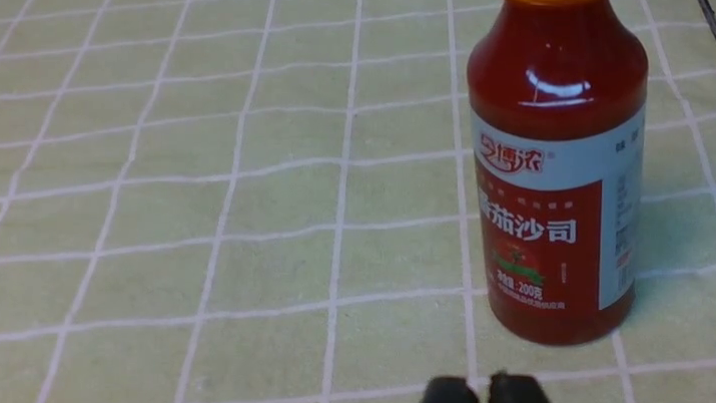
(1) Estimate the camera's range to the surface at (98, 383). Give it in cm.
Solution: 31.3 centimeters
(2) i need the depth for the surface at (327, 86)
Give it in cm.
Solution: 42.7 centimeters
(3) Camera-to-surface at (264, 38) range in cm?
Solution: 47.0 centimeters
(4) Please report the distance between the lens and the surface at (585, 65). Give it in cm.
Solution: 22.8 centimeters
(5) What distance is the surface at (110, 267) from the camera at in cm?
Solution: 35.6 centimeters
